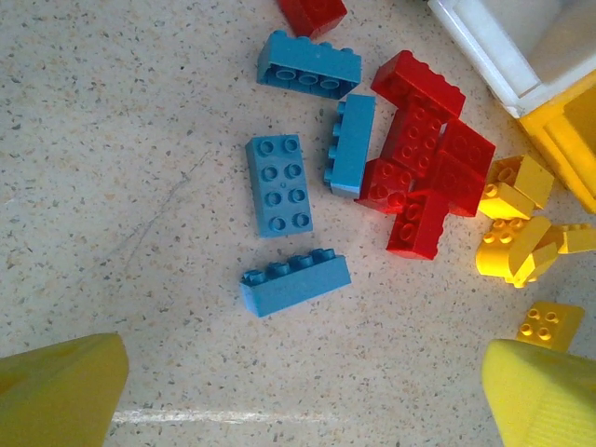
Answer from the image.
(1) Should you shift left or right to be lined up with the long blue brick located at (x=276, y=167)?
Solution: Going by the photo, left.
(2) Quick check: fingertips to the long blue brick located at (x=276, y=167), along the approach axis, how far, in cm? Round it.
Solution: About 15 centimeters, forward only.
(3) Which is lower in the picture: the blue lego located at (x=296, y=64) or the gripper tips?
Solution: The gripper tips are lower in the picture.
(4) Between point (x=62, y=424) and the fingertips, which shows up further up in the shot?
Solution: The fingertips are further up in the shot.
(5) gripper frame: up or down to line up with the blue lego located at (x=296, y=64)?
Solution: Move up.
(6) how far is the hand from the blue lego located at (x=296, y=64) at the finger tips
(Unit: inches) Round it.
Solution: Estimated at 7 inches.
